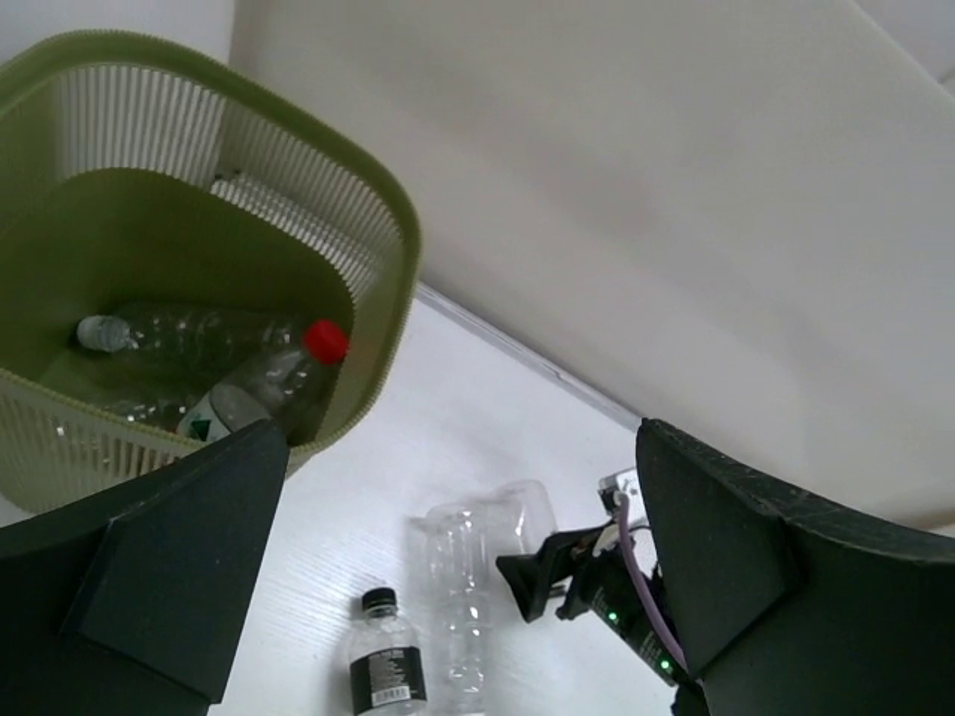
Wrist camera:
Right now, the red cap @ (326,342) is 30.1 centimetres from the gripper tips.
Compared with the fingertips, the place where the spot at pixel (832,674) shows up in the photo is lower.
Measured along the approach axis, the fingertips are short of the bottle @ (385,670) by 2.5 centimetres.
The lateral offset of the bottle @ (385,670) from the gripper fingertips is 7.4 centimetres left.
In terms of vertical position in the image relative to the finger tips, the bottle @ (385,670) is further down.
